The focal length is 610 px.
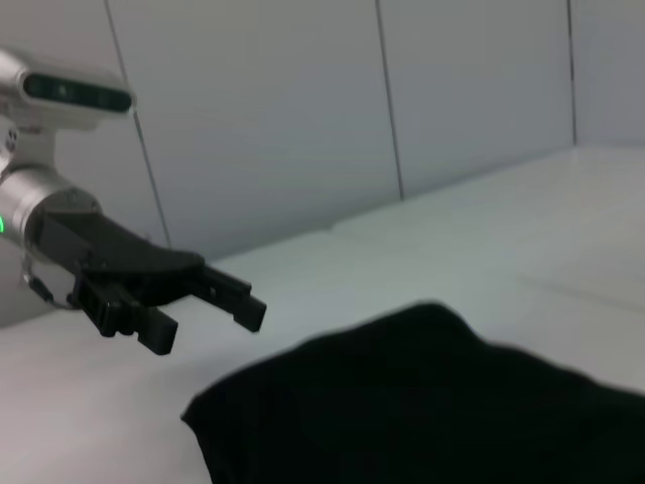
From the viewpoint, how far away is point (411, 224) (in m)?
0.902

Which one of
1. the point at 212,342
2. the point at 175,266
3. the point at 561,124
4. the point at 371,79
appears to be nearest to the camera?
the point at 175,266

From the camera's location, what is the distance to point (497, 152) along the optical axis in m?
1.189

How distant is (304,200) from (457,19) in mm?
428

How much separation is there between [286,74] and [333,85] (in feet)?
0.276

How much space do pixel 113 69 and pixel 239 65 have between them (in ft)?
0.598

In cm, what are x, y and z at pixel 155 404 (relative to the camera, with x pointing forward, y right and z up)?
(51.4, -14.5, -13.5)

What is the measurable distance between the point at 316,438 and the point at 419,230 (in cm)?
49.2

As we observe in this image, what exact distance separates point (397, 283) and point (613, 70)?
2.526ft

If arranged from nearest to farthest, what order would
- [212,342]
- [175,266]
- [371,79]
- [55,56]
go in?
[175,266] → [212,342] → [55,56] → [371,79]

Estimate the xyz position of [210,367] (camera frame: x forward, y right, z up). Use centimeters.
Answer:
(56.1, -10.9, -11.4)

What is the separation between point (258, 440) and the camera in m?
0.425

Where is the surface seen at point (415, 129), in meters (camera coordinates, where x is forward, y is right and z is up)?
(1.095, 0.155, 0.205)

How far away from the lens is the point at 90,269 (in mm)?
403

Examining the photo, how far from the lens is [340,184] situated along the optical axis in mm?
1041

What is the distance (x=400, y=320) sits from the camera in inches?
22.14

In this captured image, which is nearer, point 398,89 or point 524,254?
point 524,254

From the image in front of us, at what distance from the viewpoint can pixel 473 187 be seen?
1.066 meters

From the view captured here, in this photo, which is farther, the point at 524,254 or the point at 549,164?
the point at 549,164

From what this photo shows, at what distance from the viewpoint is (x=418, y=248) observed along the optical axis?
78.3 cm

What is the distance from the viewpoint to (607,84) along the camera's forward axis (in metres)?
1.184

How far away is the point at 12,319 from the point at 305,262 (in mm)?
399

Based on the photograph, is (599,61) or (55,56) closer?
(55,56)
